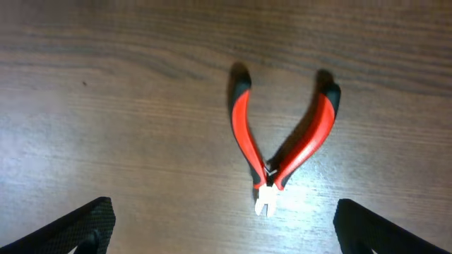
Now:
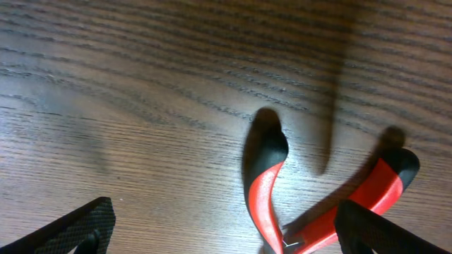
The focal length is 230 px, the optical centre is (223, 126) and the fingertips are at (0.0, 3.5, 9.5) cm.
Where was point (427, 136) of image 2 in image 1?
[348, 75]
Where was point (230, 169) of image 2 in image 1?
[220, 110]
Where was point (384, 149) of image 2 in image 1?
[321, 86]
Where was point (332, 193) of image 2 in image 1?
[296, 128]
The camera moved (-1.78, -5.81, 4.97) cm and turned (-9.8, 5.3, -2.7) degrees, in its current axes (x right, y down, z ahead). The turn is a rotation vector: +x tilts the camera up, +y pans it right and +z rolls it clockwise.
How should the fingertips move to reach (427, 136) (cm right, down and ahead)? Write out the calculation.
Same point in image 1: (348, 75)
Lens distortion: small
Corrected for the turn = (348, 75) rotated by (9.8, -5.3, 2.7) degrees = (330, 41)
Disparity in x = 330 - 427 = -97 px
Pixels from centre = 330 - 223 = 107 px
Depth = (focal length × move right - pixels from centre × move ahead) / disparity = (230 × (-1.78) - 107 × 4.97) / (-97) = (-409.4 - 531.79) / (-97) = -941.19 / (-97) = 9.7 cm
Right of the camera = (x - centre x) × depth / focal length = (427 - 223) × 9.7 / 230 = 8.6 cm
Down from the camera = (y - centre y) × depth / focal length = (136 - 126) × 9.7 / 230 = 0.4 cm
From the fingertips = (right, down, depth) - fingertips = (8.6, 0.4, 9.7) - (0.0, 3.5, 9.5) = (8.6, -3.1, 0.2) cm
Between the fingers? no
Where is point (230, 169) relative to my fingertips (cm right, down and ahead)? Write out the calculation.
Same point in image 1: (220, 110)
Lens distortion: small
Corrected for the turn = (220, 110) rotated by (9.8, -5.3, 2.7) degrees = (200, 69)
Disparity in y = 69 - 169 = -100 px
Pixels from centre = 69 - 126 = -57 px
Depth = (focal length × move down - pixels from centre × move ahead) / disparity = (230 × (-5.81) - (-57) × 4.97) / (-100) = (-1336.3 - (-283.29)) / (-100) = -1053.01 / (-100) = 10.5 cm
Right of the camera = (x - centre x) × depth / focal length = (230 - 223) × 10.5 / 230 = 0.3 cm
Down from the camera = (y - centre y) × depth / focal length = (169 - 126) × 10.5 / 230 = 2.0 cm
From the fingertips = (right, down, depth) - fingertips = (0.3, 2.0, 10.5) - (0.0, 3.5, 9.5) = (0.3, -1.5, 1.0) cm
Between the fingers? no
